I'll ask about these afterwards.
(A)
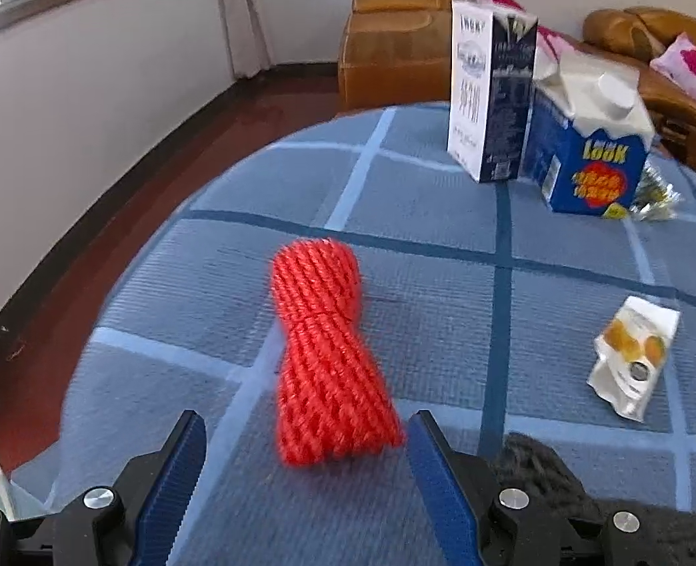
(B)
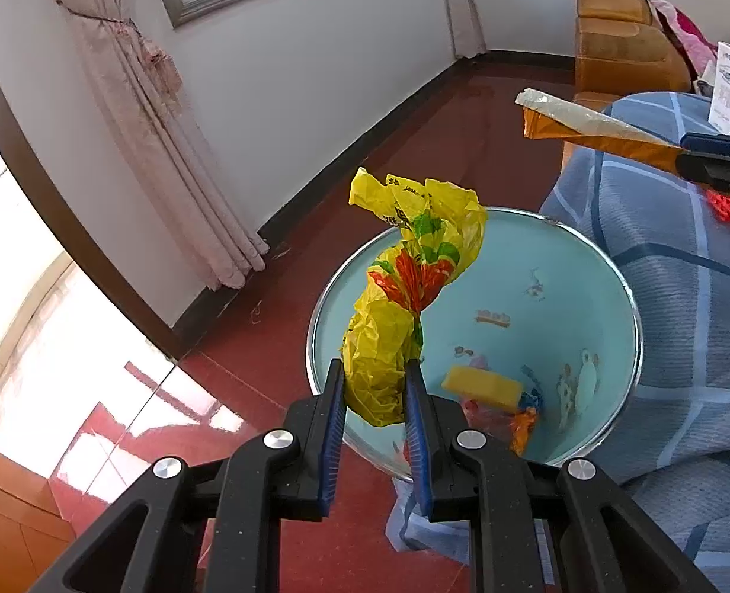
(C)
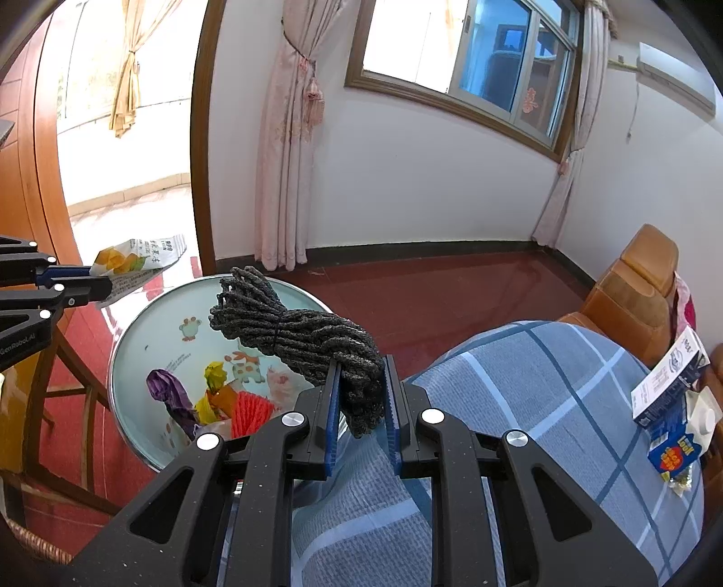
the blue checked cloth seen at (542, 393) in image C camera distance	212 mm
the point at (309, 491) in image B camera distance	66 mm
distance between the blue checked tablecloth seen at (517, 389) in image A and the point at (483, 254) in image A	91 mm
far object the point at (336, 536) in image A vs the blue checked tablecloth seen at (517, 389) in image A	The blue checked tablecloth seen at (517, 389) in image A
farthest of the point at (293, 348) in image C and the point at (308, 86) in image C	The point at (308, 86) in image C
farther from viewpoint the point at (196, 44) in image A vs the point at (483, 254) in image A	The point at (196, 44) in image A
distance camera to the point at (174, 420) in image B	949 mm
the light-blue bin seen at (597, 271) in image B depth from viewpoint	230 mm
